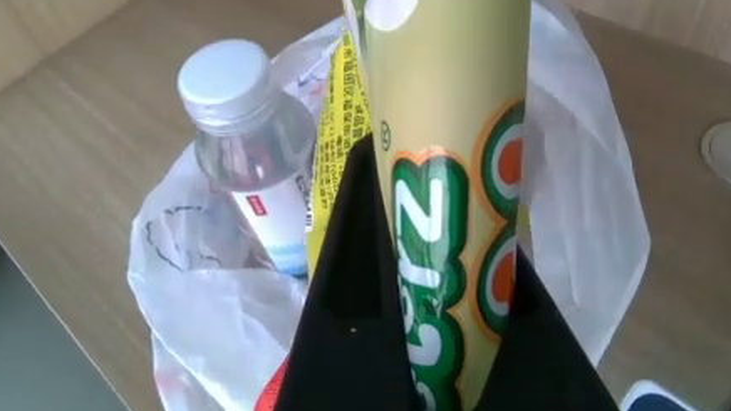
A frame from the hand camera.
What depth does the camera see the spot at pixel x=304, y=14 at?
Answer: 510 millimetres
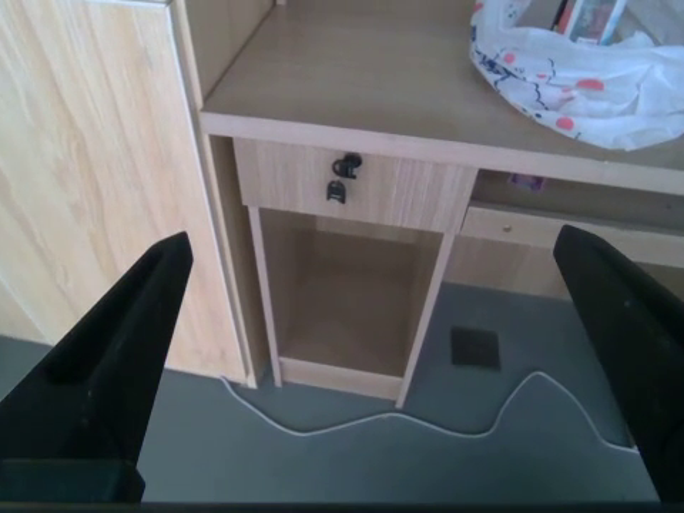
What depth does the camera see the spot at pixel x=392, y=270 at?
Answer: 1099 millimetres
